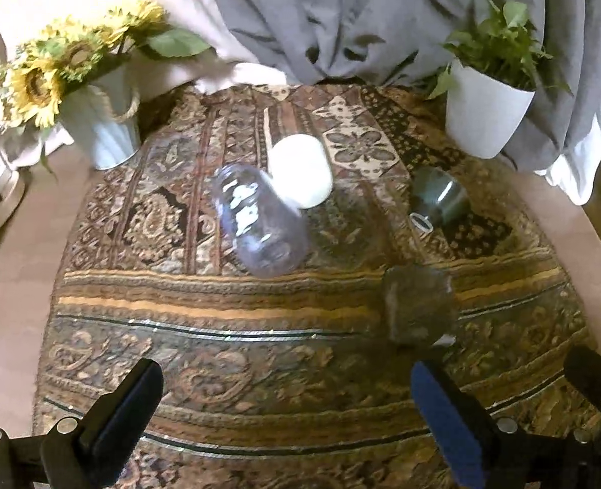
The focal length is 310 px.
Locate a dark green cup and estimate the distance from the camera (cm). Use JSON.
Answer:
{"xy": [438, 195], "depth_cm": 31.2}

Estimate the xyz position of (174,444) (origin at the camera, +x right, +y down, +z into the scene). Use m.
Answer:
(-0.106, 0.166, 0.202)

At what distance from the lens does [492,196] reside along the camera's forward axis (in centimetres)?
38.6

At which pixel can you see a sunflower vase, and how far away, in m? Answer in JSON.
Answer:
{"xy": [105, 119], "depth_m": 0.363}

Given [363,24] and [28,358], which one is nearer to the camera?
[28,358]

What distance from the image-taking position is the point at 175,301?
288 millimetres

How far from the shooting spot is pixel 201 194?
15.02 inches

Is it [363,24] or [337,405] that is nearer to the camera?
[337,405]

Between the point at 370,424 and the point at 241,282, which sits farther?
the point at 241,282

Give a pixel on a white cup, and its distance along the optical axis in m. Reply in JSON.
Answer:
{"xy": [303, 170], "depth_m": 0.323}

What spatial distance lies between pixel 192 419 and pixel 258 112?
484 millimetres

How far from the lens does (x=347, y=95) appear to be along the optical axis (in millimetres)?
530

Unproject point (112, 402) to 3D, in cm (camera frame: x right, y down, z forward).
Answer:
(-5.6, 4.6, 7.0)

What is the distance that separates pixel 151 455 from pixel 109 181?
39.8cm

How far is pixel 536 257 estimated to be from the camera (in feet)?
1.05

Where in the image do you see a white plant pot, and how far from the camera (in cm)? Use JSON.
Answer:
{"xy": [486, 119], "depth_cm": 38.2}

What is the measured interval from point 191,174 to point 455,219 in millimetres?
359

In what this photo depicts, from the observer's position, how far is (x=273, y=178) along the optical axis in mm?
339

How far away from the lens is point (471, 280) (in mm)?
301

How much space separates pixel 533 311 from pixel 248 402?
0.32 m

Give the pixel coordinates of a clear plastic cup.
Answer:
(260,225)

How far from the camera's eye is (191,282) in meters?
0.30

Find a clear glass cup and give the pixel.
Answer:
[418,307]
